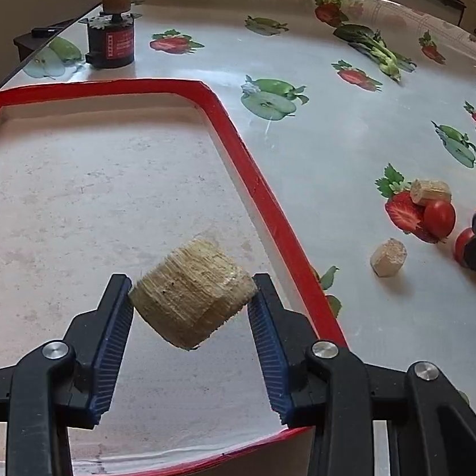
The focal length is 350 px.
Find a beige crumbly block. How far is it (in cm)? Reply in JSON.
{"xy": [195, 288], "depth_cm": 9.9}
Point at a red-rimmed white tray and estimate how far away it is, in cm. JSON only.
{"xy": [85, 180], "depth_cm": 25.5}
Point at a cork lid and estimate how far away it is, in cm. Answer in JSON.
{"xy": [116, 0], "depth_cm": 34.8}
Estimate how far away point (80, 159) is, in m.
0.270
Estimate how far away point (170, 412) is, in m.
0.151
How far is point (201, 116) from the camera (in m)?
0.330
